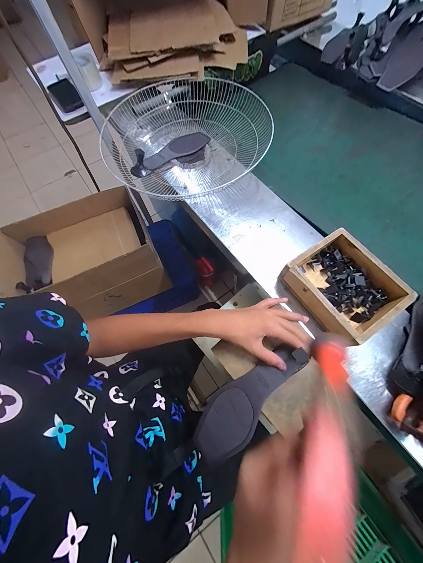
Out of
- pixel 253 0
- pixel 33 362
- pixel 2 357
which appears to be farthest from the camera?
pixel 253 0

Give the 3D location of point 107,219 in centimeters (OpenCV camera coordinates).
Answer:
(-41.3, -24.6, 82.0)

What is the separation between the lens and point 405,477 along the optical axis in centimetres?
74.7

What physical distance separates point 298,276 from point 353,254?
140 mm

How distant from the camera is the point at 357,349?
0.413 meters

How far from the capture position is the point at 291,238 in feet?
1.609

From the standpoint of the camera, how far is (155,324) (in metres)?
0.362

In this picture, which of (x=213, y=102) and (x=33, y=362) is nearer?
(x=33, y=362)

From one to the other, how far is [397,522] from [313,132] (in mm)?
1088

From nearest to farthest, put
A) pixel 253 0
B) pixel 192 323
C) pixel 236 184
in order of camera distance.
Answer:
pixel 192 323, pixel 236 184, pixel 253 0

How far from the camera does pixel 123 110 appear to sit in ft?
2.130

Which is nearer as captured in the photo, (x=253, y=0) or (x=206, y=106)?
(x=206, y=106)

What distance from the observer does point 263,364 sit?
13.87 inches

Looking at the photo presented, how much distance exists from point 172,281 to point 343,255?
734 mm

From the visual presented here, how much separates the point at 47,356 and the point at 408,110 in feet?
3.640

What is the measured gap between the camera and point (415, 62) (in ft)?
2.098

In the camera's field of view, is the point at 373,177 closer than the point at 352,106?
Yes

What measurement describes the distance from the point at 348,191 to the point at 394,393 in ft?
1.618

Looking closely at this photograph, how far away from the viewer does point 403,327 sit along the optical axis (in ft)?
1.329

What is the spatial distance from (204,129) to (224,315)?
0.579 m

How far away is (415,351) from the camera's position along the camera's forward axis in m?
0.374

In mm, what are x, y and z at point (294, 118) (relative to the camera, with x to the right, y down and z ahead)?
(287, -561, 713)

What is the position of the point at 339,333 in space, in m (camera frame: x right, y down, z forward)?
(0.222, 0.091, 0.360)
